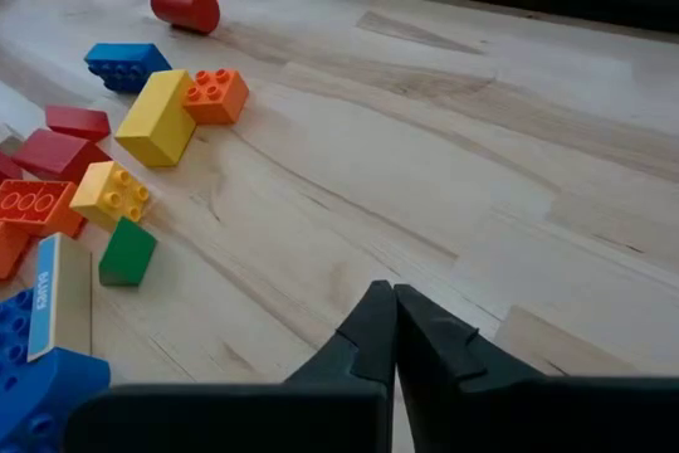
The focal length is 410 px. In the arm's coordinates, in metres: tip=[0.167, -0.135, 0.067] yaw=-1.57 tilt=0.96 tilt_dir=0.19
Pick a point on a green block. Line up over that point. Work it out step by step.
Green block: at (127, 252)
Where the gripper would land: (428, 372)
Error right in the picture ≈ -0.158 m
Error up in the picture ≈ 0.069 m
Picture right, in the arm's axes = (cos(yaw), sin(yaw)) = (cos(-1.57), sin(-1.57)) = (0.001, -1.000)
Picture up, in the arm's axes = (-sin(yaw), cos(yaw)) = (1.000, 0.001)
Move = error right × picture right + error up × picture up = -0.158 × (0.001, -1.000) + 0.069 × (1.000, 0.001) = (0.069, 0.158) m
Goal = tip + move = (0.167, -0.135) + (0.069, 0.158) = (0.236, 0.023) m
Length of the move = √(0.069² + 0.158²) = 0.172 m
Lined up to begin with (within 0.02 m)? 0.172 ≥ 0.02, so no
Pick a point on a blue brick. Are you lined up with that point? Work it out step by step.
Blue brick: at (23, 365)
Where the gripper would land: (428, 372)
Error right in the picture ≈ -0.195 m
Error up in the picture ≈ 0.008 m
Picture right, in the arm's axes = (cos(yaw), sin(yaw)) = (cos(-1.57), sin(-1.57)) = (0.001, -1.000)
Picture up, in the arm's axes = (-sin(yaw), cos(yaw)) = (1.000, 0.001)
Move = error right × picture right + error up × picture up = -0.195 × (0.001, -1.000) + 0.008 × (1.000, 0.001) = (0.008, 0.195) m
Goal = tip + move = (0.167, -0.135) + (0.008, 0.195) = (0.175, 0.060) m
Length of the move = √(0.008² + 0.195²) = 0.195 m
Lined up (within 0.02 m)? 0.195 ≥ 0.02, so no
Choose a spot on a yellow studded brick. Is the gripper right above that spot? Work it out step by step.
Yellow studded brick: at (112, 190)
Where the gripper would land: (428, 372)
Error right in the picture ≈ -0.173 m
Error up in the picture ≈ 0.107 m
Picture right, in the arm's axes = (cos(yaw), sin(yaw)) = (cos(-1.57), sin(-1.57)) = (0.001, -1.000)
Picture up, in the arm's axes = (-sin(yaw), cos(yaw)) = (1.000, 0.001)
Move = error right × picture right + error up × picture up = -0.173 × (0.001, -1.000) + 0.107 × (1.000, 0.001) = (0.107, 0.173) m
Goal = tip + move = (0.167, -0.135) + (0.107, 0.173) = (0.274, 0.038) m
Length of the move = √(0.107² + 0.173²) = 0.203 m
Lined up (within 0.02 m)? 0.203 ≥ 0.02, so no
